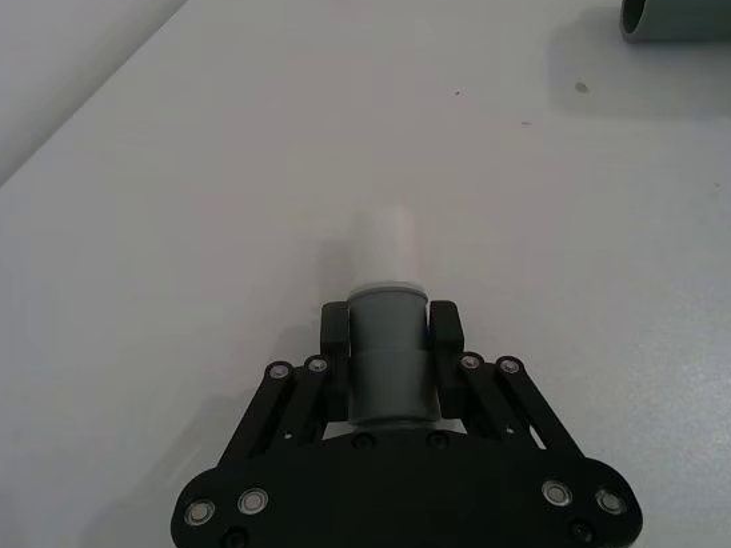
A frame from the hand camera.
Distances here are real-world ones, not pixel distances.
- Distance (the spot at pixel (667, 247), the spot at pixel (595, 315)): 4cm
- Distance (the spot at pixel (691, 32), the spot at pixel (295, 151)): 17cm
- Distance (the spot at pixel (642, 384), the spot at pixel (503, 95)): 12cm
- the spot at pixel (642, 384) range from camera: 16cm
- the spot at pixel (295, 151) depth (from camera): 20cm
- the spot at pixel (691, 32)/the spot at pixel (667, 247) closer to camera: The spot at pixel (667, 247)
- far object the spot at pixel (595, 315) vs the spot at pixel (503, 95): The spot at pixel (503, 95)
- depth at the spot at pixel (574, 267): 18cm
